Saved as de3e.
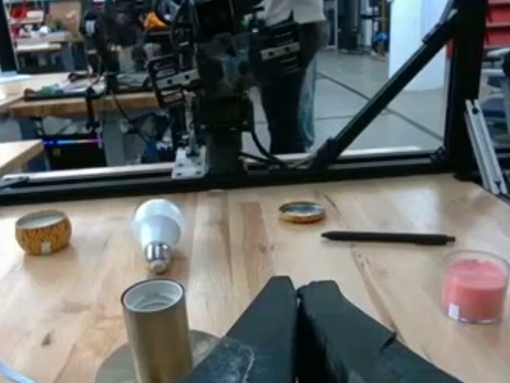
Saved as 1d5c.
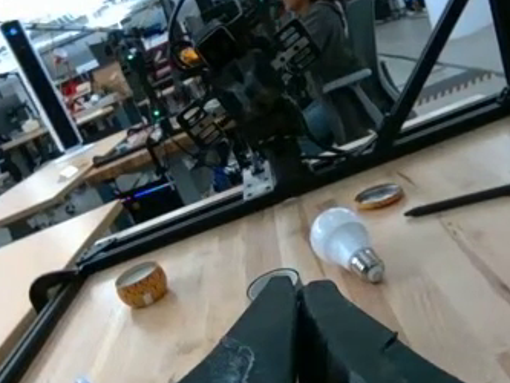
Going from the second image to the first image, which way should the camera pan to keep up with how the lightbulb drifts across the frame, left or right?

left

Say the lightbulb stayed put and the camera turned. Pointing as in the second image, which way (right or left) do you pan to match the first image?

right

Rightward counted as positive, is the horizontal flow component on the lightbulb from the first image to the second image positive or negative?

positive

